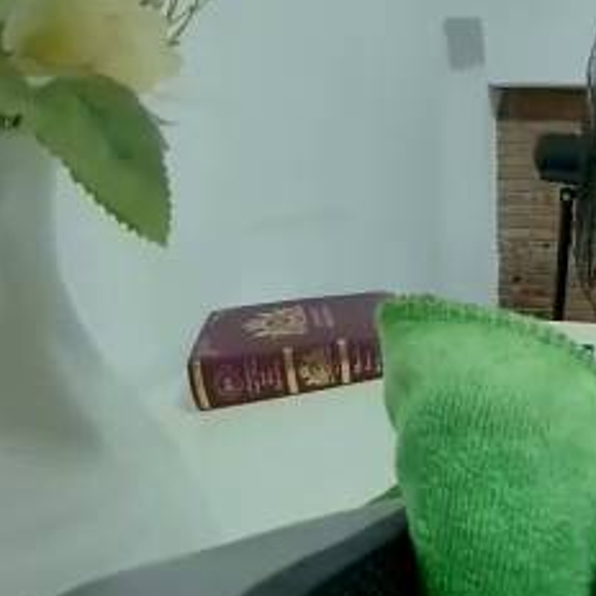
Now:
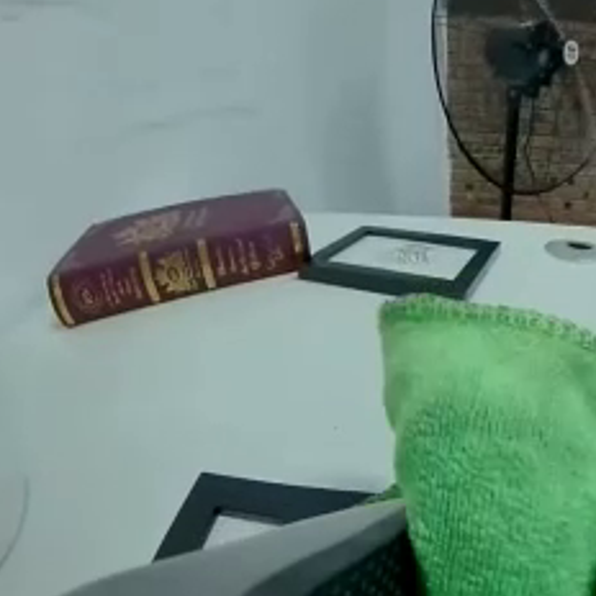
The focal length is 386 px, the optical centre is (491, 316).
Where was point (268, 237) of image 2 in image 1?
hidden
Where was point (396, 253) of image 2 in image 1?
hidden
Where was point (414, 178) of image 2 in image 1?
[465, 273]
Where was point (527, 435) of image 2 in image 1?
moved
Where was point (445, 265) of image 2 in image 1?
hidden
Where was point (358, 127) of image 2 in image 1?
[422, 226]
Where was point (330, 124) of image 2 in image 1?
[401, 225]
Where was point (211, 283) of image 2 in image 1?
[347, 379]
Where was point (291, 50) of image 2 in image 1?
[373, 158]
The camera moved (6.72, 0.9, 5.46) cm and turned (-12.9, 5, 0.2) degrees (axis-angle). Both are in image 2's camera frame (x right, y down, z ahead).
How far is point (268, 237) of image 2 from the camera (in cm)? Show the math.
Match in image 1: hidden, so can't triangulate
Depth by eye ≈ 29.2 cm
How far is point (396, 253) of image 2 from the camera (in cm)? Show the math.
Match in image 1: hidden, so can't triangulate
Depth by eye ≈ 34.2 cm
